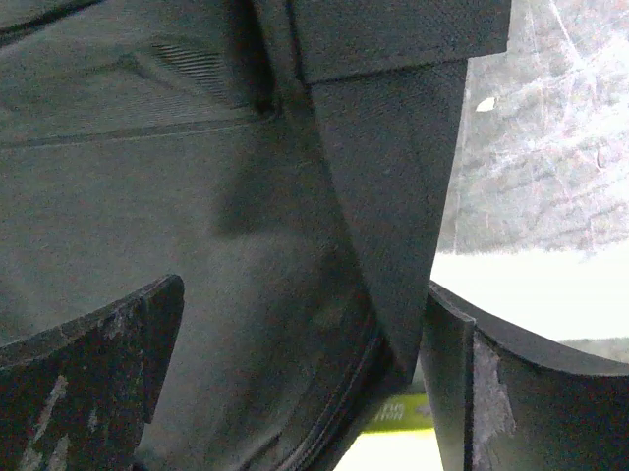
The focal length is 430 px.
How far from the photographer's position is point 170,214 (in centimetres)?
17.7

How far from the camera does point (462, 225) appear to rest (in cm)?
15.7

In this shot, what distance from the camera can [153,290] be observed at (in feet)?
0.415

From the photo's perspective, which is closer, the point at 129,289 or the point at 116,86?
the point at 116,86

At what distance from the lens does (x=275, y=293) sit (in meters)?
0.178

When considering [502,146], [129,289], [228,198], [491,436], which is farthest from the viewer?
[129,289]

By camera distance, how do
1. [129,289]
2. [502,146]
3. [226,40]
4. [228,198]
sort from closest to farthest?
[226,40] < [502,146] < [228,198] < [129,289]

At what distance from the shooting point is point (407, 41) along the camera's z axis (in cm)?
9.3

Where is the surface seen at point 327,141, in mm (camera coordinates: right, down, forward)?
(3, -22, 102)

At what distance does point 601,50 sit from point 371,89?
0.079m

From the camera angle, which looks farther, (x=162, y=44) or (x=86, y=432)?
(x=162, y=44)

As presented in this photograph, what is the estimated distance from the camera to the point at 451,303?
0.111 metres

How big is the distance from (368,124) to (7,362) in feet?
0.286

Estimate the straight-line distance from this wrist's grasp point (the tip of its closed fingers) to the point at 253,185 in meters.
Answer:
0.043

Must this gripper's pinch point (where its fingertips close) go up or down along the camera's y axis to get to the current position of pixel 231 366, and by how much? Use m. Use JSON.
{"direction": "down", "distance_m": 0.042}

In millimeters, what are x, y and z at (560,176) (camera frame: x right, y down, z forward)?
(82, -20, 141)

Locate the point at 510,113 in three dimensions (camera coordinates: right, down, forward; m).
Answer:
(0.064, -0.040, 0.138)

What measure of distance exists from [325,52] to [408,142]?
0.029 meters

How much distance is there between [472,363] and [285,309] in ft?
0.319

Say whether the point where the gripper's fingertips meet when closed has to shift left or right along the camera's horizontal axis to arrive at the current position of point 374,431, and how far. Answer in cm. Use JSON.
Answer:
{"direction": "right", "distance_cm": 3.0}

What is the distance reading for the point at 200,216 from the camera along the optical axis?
6.83 inches

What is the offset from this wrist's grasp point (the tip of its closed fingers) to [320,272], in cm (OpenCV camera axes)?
(0.9, -0.3, 1.9)

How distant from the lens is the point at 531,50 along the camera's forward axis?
13.0 cm

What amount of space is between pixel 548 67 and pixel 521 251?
6.2 cm

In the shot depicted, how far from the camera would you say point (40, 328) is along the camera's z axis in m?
0.210

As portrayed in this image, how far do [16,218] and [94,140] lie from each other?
63mm

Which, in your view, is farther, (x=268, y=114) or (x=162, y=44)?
(x=268, y=114)
